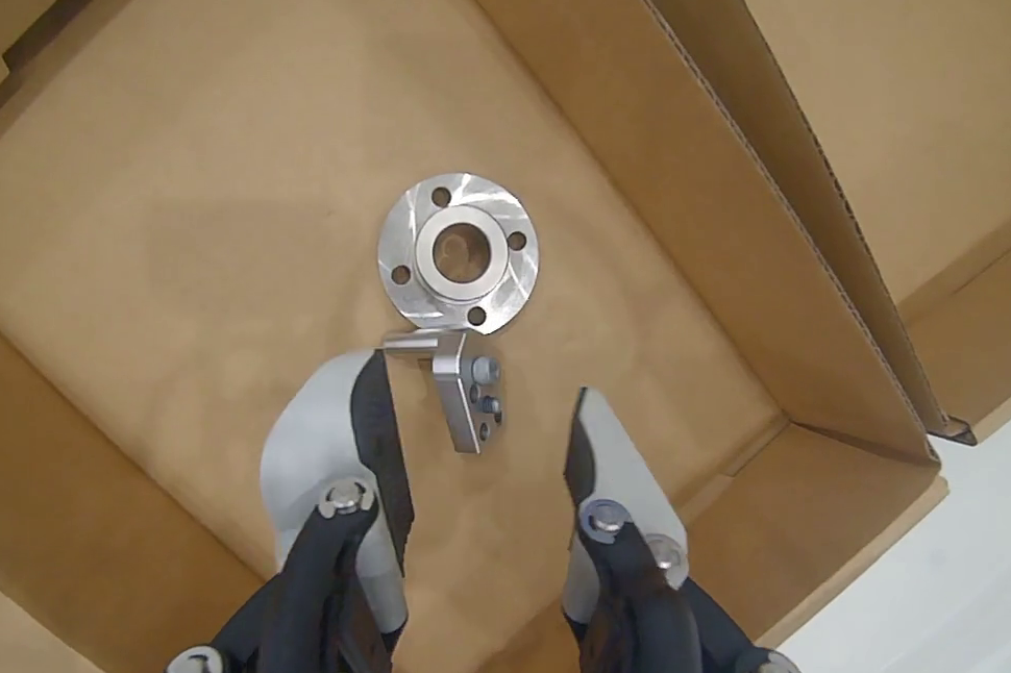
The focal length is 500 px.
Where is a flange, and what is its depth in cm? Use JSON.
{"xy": [455, 241], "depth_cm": 17.2}
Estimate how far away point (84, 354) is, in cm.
16.9
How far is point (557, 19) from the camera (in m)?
0.14
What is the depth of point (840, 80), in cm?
17.5
